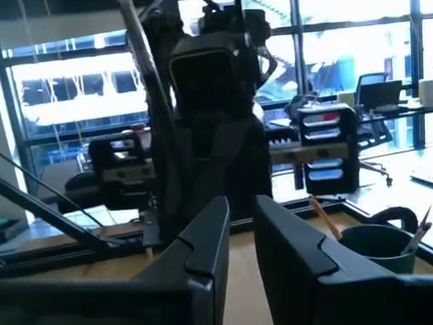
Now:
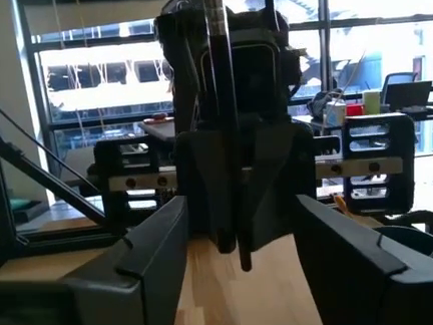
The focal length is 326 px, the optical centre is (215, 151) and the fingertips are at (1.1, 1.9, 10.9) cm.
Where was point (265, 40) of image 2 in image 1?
[223, 46]
